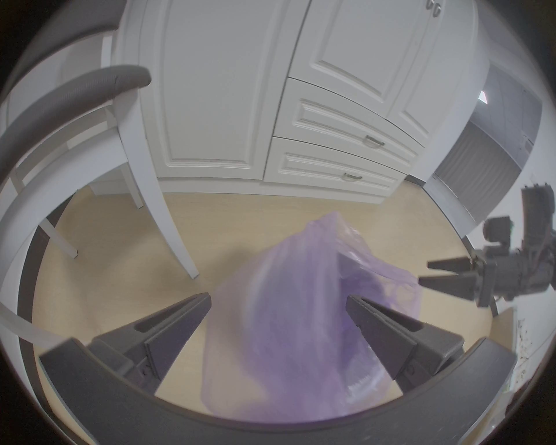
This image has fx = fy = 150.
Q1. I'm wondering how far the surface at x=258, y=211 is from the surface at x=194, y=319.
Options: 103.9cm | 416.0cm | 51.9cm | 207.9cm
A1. 51.9cm

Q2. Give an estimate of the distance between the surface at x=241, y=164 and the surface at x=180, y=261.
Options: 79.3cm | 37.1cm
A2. 37.1cm

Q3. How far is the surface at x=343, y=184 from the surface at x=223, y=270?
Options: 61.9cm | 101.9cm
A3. 61.9cm

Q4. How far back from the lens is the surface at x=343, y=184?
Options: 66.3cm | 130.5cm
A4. 66.3cm

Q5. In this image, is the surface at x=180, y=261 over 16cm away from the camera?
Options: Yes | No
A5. Yes

